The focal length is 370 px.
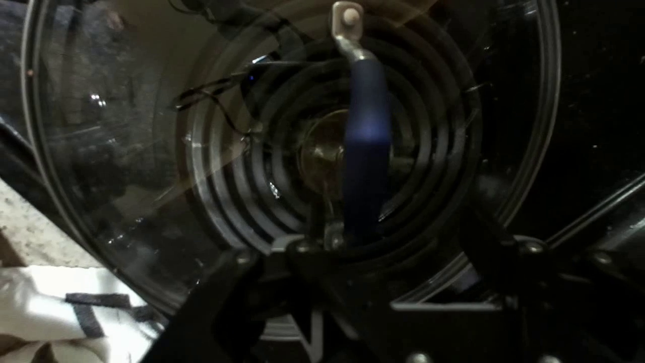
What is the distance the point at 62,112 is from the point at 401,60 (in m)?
0.195

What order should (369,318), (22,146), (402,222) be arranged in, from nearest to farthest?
(369,318), (22,146), (402,222)

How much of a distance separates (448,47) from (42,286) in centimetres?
32.9

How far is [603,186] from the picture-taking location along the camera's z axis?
0.289 meters

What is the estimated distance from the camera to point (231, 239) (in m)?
0.241

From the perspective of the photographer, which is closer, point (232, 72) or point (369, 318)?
point (369, 318)

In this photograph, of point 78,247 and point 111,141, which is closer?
point 111,141

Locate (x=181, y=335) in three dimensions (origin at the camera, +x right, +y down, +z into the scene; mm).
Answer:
(-33, 34, 84)

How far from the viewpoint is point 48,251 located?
0.885 feet

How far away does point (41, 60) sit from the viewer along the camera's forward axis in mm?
192

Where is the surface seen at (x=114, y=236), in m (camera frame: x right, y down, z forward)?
(-0.129, 0.033, 0.226)

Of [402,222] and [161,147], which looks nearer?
[161,147]

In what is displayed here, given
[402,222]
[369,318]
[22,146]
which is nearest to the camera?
[369,318]

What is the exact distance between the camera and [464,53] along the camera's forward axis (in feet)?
0.760

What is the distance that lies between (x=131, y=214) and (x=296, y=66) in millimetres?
135

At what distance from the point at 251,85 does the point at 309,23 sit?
0.157 ft

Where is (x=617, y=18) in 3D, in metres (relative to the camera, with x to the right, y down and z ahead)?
(0.194, -0.109, 0.246)

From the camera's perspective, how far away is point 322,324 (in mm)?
103

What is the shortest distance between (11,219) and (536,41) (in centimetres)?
37.5

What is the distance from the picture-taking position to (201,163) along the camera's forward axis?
0.736 feet

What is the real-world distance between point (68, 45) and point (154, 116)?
54 millimetres

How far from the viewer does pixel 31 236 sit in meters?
0.265

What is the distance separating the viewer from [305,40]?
0.212m
